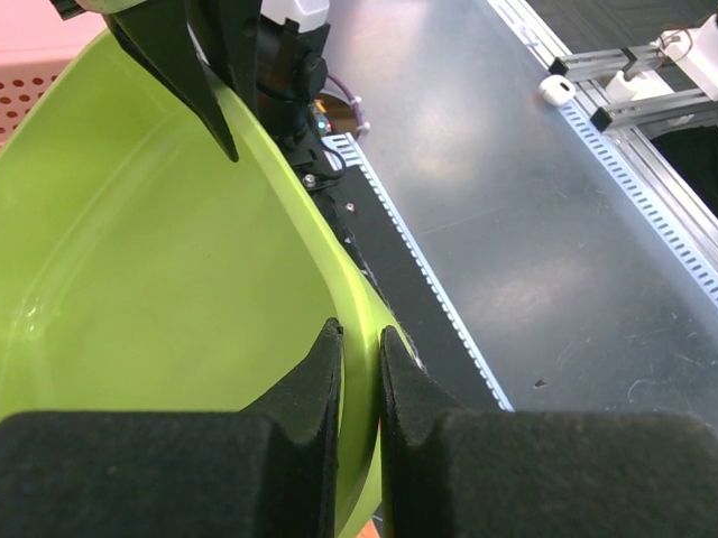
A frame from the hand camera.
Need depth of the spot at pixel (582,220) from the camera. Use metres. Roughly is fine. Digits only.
0.60

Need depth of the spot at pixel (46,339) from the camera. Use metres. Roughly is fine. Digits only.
0.27

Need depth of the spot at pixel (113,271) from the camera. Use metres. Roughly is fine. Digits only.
0.26

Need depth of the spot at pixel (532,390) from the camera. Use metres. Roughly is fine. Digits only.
0.47

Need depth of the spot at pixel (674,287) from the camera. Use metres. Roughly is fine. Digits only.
0.62

